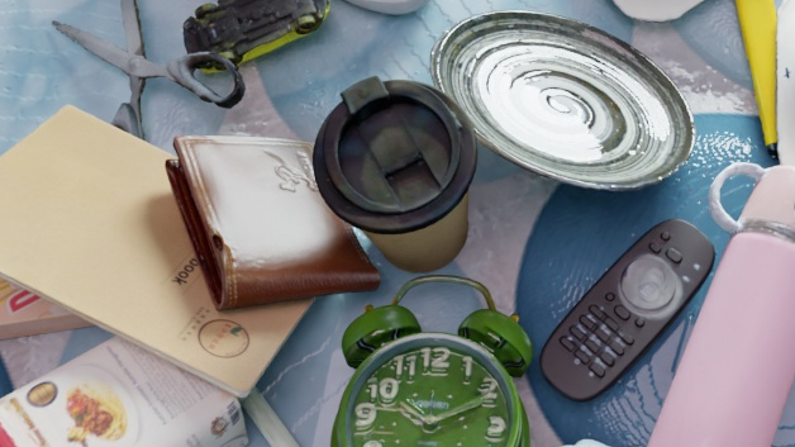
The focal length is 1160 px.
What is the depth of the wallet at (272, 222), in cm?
71.2
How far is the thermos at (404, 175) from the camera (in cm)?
69.4
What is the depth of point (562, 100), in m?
0.74
